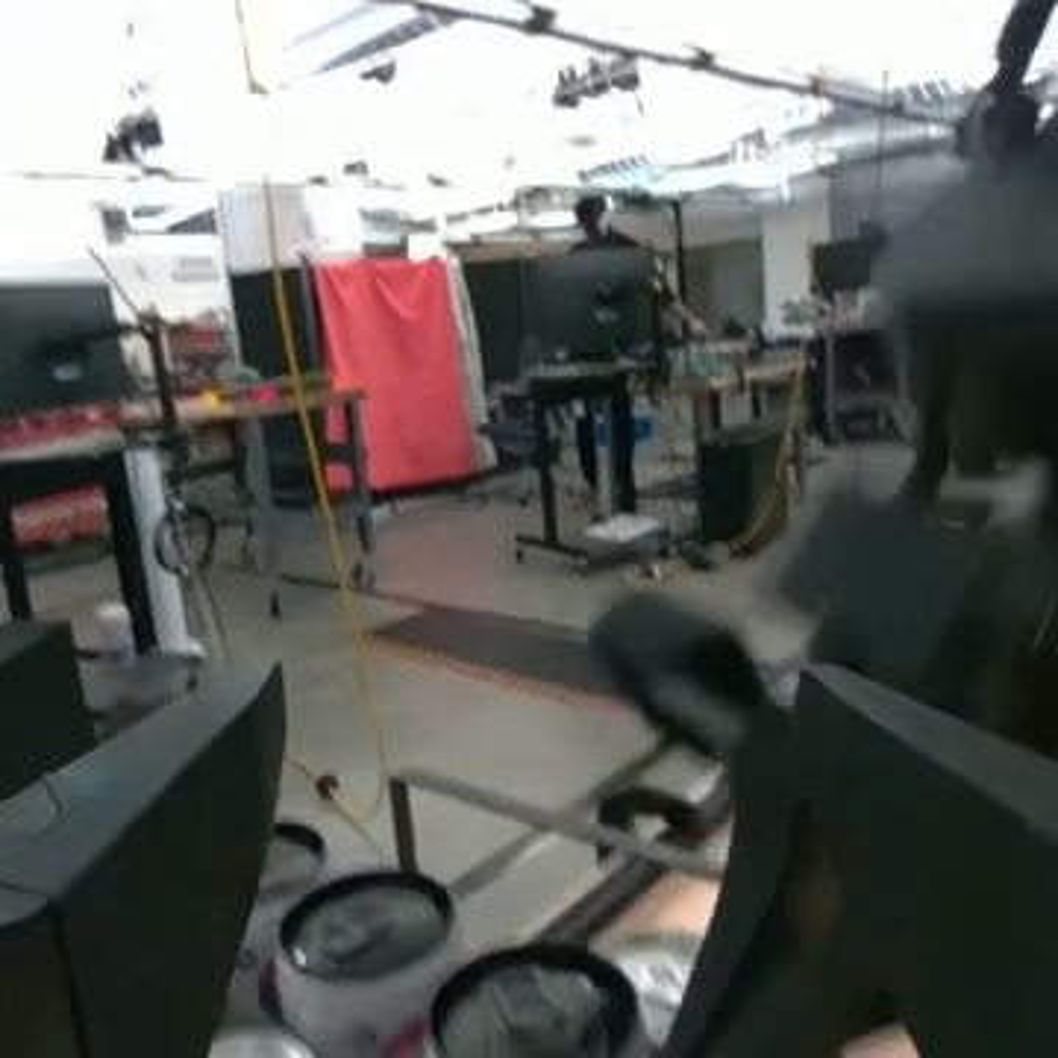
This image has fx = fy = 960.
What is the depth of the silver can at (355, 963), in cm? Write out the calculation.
Actual span ~ 5.1 cm
Edge pixels: (277, 963), (454, 963)
Span in the image = 454 - 277 = 177 px
Depth = focal length * actual span / span in the image = 960 * 5.1 / 177 = 27.7 cm
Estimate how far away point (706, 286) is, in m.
5.271
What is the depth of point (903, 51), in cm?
483.5
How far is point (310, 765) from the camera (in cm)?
281.1
